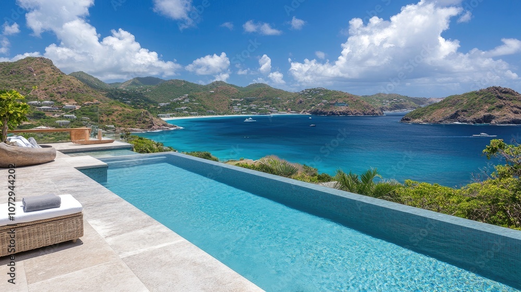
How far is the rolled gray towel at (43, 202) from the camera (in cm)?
279.1
